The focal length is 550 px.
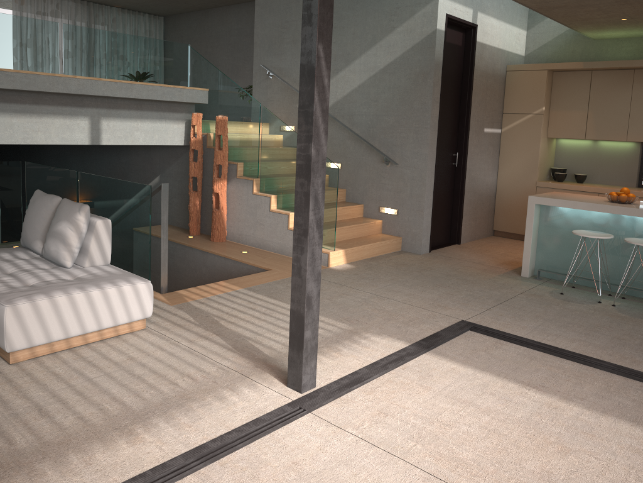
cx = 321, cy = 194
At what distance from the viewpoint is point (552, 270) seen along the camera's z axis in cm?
608

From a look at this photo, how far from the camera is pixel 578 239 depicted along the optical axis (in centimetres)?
588

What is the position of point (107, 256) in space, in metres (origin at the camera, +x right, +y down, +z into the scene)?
(-1.69, 0.49, 4.39)

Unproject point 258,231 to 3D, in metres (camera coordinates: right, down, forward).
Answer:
(-0.78, 0.46, 6.90)

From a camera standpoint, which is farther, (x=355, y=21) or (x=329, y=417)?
(x=355, y=21)

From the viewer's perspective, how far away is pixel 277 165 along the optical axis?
6.73 meters

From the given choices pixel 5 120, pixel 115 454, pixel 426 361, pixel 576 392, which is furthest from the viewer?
pixel 5 120

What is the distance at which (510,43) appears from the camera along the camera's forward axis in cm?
820

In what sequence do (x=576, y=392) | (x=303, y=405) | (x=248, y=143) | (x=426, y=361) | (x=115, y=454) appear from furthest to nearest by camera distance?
(x=248, y=143), (x=426, y=361), (x=576, y=392), (x=303, y=405), (x=115, y=454)

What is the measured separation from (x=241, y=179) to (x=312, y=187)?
409 centimetres

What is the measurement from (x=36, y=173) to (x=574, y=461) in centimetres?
596

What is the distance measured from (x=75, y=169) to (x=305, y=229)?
834 centimetres

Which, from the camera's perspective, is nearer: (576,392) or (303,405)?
(303,405)

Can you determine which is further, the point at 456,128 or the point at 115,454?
the point at 456,128

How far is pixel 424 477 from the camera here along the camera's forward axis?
2530 millimetres

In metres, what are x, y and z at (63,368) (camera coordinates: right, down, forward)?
(-1.58, 1.06, 3.40)

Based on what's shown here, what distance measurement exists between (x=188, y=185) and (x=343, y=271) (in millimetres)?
2957

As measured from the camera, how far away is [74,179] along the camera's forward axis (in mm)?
5672

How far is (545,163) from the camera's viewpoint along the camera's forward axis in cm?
819

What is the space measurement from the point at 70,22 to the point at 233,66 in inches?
159

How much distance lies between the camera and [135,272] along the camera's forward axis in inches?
196

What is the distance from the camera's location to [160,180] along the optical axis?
8303mm

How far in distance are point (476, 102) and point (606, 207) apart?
262cm
